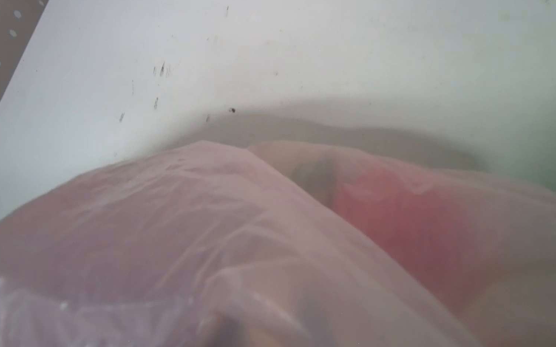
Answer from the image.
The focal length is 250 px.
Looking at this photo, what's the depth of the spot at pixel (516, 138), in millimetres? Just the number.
164

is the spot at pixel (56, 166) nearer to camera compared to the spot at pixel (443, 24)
No.

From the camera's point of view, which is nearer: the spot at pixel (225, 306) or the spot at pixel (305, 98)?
spot at pixel (225, 306)

